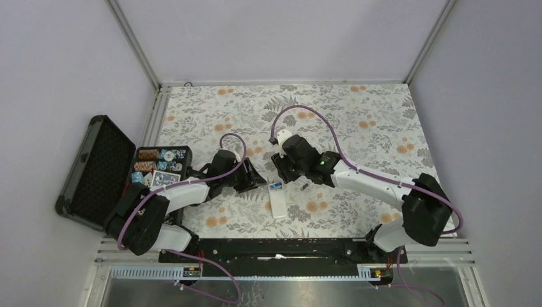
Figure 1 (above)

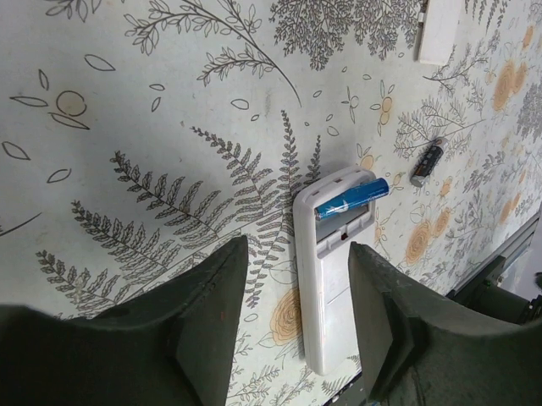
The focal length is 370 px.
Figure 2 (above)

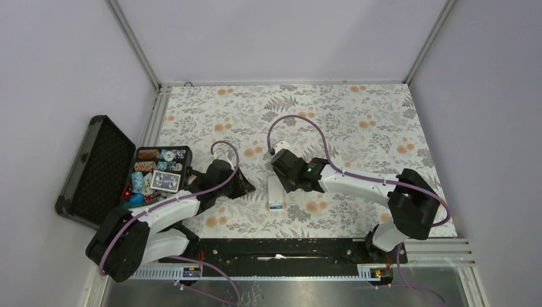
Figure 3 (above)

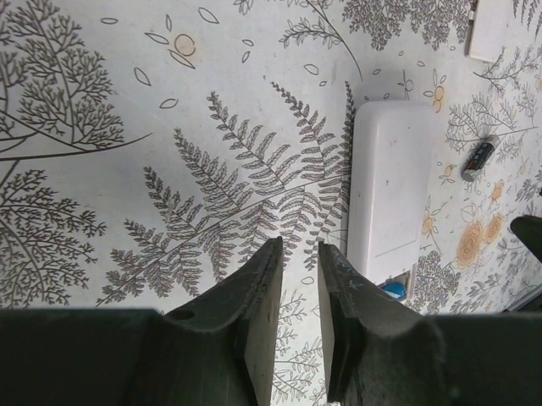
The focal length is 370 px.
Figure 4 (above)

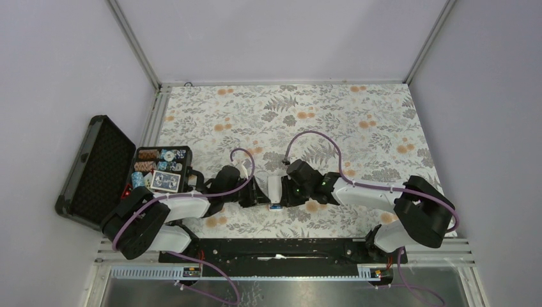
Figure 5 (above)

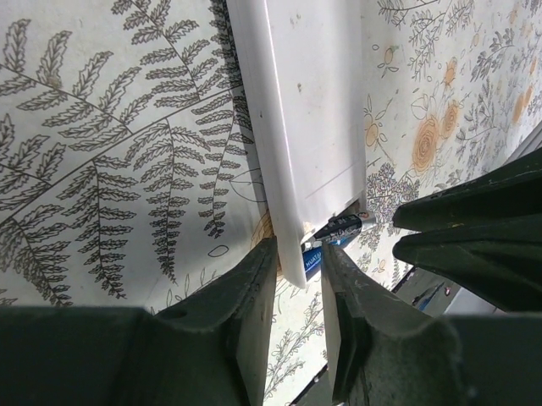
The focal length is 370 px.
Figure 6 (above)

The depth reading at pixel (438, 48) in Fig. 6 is 23 cm.
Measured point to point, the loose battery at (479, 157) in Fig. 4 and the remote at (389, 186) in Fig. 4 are 12 cm apart.
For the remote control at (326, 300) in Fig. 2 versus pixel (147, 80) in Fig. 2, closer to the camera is pixel (147, 80) in Fig. 2.
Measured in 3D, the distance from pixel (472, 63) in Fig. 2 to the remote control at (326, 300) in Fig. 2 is 21 cm.
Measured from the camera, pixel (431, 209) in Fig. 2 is 30 cm away.
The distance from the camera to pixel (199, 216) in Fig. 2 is 15 cm.
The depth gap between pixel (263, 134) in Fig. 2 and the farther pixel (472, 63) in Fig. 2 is 11 cm.
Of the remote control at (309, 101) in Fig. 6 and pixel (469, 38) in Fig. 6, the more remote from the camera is pixel (469, 38) in Fig. 6.
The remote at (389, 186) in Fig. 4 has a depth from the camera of 19 cm.
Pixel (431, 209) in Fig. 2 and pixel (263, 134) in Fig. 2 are 20 cm apart.
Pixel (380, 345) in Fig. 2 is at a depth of 9 cm.
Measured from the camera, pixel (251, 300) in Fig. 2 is 19 cm away.
